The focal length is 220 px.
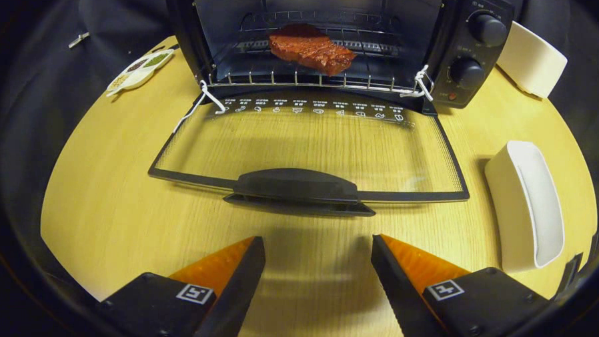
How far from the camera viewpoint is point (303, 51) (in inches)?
6.23

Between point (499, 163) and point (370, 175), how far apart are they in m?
0.14

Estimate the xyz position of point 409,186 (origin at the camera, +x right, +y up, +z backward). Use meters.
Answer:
(0.095, -0.019, -0.172)

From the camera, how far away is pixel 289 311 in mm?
128

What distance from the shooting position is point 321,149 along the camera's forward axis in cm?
20.3

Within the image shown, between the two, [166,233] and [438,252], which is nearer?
[438,252]

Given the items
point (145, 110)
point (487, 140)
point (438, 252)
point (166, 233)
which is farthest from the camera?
point (145, 110)

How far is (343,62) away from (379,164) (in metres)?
0.11

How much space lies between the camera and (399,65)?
0.23m

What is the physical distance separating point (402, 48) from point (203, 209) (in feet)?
1.04

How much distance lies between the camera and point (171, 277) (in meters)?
0.09

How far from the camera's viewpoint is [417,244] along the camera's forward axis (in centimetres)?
14.8

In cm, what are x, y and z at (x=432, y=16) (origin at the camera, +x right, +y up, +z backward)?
(12.4, 16.4, -12.7)

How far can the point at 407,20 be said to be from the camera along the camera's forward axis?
0.635ft

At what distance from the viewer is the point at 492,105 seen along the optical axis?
0.23 metres

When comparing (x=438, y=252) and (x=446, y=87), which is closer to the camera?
(x=438, y=252)

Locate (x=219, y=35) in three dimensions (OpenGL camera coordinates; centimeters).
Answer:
(-9.8, 17.4, -19.7)

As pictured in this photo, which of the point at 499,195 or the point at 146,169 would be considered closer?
the point at 499,195

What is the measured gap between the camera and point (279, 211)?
0.17 m

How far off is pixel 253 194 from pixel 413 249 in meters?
0.12

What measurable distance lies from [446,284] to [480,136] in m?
0.24

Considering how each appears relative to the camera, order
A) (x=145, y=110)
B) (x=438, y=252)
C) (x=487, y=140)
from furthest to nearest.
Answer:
(x=145, y=110) > (x=487, y=140) > (x=438, y=252)

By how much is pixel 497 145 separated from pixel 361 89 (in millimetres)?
200
